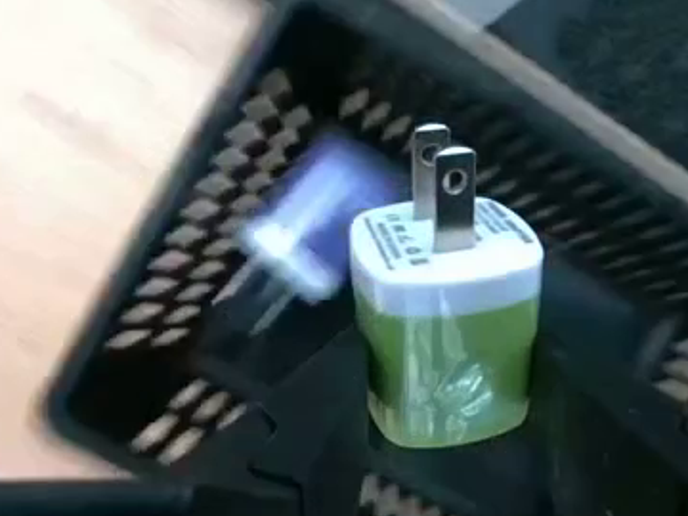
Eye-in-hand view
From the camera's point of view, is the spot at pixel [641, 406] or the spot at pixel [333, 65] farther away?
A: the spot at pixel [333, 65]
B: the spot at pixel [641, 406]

A

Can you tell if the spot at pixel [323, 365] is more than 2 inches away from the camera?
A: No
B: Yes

B

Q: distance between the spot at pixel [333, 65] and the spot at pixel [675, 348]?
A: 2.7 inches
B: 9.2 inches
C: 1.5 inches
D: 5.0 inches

D

